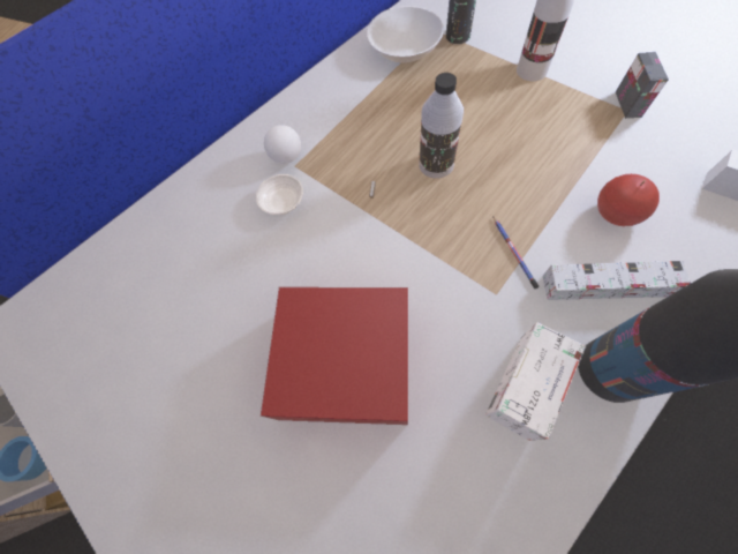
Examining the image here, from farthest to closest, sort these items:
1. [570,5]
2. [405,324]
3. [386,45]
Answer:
[386,45], [570,5], [405,324]

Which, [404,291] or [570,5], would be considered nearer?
[404,291]

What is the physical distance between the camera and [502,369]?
21.48 inches

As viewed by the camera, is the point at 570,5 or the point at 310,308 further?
the point at 570,5

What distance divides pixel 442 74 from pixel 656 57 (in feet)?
1.336

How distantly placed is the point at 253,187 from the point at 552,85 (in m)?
0.610

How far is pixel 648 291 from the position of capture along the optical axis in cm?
54.8

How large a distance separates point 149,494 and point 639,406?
0.662 m

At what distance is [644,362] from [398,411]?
26.6 centimetres

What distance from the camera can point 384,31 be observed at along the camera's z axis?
0.835 m

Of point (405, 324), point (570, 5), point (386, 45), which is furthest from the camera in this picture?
point (386, 45)

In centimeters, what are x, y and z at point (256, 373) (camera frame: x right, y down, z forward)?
(-16.6, 14.2, 57.2)

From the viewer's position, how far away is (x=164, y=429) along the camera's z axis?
55.0 cm

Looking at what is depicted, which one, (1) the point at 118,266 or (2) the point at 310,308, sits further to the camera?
(1) the point at 118,266

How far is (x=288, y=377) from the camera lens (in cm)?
48.9

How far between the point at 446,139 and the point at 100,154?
71.8cm

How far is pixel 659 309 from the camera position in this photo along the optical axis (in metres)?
0.376

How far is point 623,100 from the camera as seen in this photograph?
0.710 m

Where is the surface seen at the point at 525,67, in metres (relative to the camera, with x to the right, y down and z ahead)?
(0.302, -0.404, 0.748)

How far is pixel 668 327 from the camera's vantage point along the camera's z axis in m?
0.354

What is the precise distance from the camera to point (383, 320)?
0.510 meters

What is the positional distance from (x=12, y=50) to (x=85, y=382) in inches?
21.27

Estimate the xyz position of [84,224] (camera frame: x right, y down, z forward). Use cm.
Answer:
(-64.8, -12.0, 88.3)
